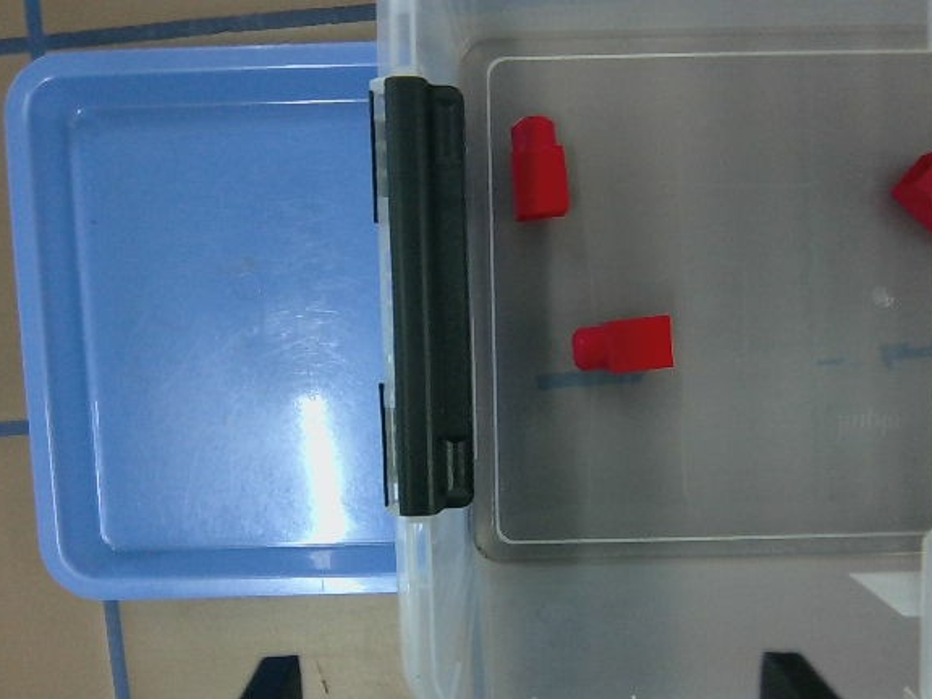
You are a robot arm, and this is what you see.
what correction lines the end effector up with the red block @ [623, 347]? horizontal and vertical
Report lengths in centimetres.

Shift it 7 centimetres right and 5 centimetres up.

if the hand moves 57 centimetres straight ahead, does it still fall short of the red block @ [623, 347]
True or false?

False

